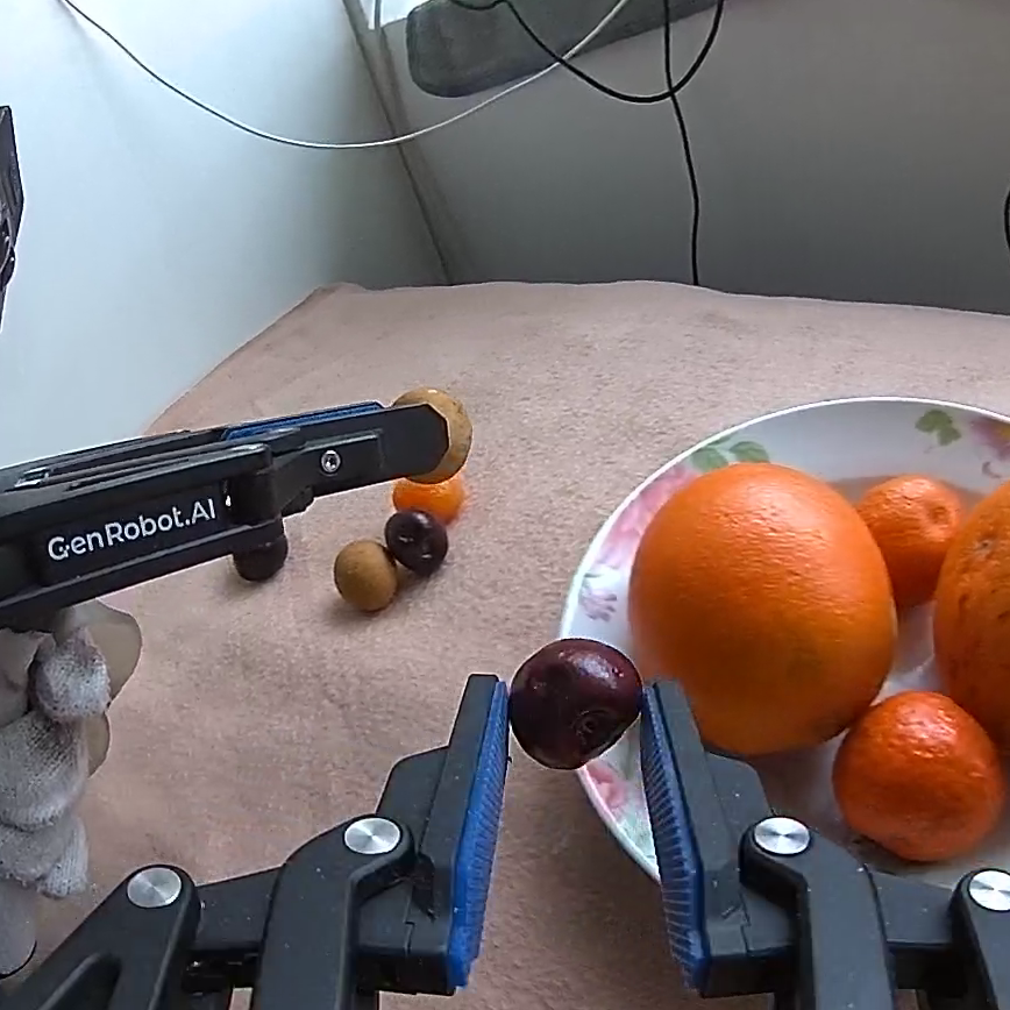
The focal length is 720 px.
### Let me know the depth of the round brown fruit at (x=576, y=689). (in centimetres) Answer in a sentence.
From the lens, the round brown fruit at (x=576, y=689) is about 11.6 cm away.

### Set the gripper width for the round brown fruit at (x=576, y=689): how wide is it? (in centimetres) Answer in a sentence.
The round brown fruit at (x=576, y=689) has a width of 2.4 cm.

